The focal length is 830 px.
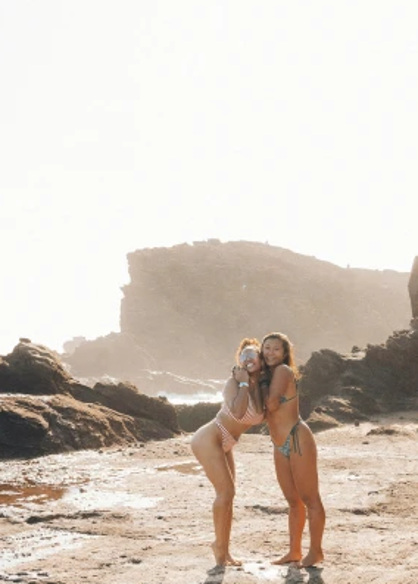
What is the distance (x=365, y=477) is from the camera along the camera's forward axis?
11.9 metres

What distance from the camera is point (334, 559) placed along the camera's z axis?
6.92 m

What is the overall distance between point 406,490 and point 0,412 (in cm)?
858

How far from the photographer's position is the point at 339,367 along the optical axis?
25.6 meters

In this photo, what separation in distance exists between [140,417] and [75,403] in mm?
2604

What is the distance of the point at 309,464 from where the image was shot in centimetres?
677

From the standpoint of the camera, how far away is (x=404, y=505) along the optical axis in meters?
9.52

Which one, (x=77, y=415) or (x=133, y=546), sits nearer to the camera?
(x=133, y=546)

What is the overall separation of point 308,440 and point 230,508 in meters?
0.83

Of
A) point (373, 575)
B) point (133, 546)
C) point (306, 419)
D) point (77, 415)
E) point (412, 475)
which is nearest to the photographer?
point (373, 575)

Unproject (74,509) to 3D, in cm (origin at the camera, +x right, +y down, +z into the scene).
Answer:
(-155, 251, 984)

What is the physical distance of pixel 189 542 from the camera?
25.6 feet

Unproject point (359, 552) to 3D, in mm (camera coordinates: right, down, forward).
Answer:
(1291, 2222, 7166)

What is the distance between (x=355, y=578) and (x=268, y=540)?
5.45 feet

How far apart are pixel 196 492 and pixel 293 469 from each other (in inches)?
171

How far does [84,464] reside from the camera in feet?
49.1

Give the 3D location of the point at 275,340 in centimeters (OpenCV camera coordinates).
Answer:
(56, 40, 689)

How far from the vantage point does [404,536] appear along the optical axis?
7.71 m

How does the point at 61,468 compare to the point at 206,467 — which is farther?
the point at 61,468

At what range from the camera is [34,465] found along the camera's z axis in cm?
1469

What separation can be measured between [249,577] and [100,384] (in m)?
14.8

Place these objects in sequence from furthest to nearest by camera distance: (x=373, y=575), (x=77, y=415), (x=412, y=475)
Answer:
(x=77, y=415), (x=412, y=475), (x=373, y=575)

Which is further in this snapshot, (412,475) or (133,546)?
(412,475)
